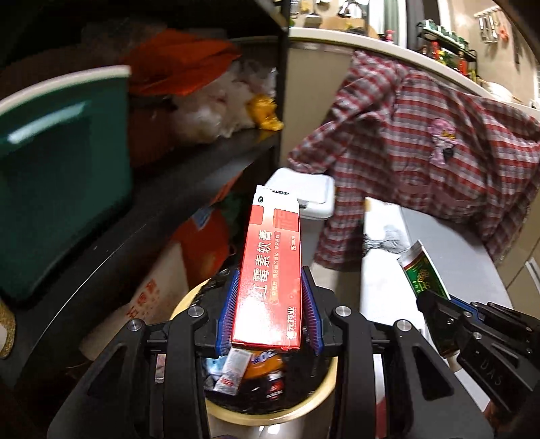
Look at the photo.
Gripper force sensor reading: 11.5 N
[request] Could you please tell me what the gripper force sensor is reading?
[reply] The gripper force sensor is reading 11.5 N.
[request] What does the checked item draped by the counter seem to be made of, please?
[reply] Woven fabric
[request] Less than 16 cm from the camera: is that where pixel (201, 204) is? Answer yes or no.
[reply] No.
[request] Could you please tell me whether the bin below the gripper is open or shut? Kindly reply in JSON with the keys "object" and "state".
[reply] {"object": "bin", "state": "open"}
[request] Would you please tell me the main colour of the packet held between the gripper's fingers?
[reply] The packet is mainly red.
